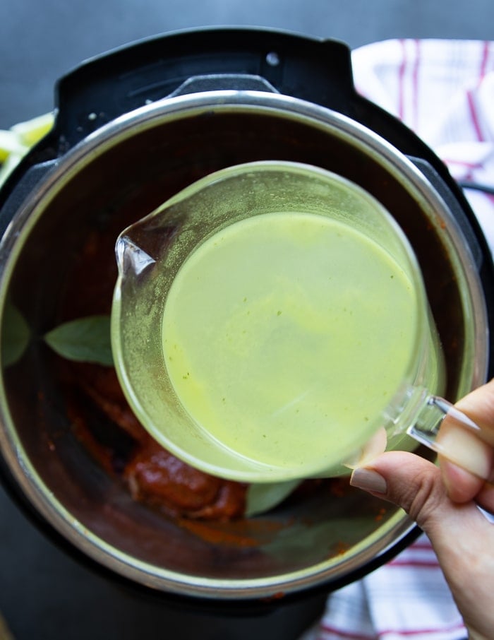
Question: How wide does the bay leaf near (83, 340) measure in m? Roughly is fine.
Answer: About 0.03 metres

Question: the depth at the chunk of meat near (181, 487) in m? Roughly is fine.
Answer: About 0.59 metres

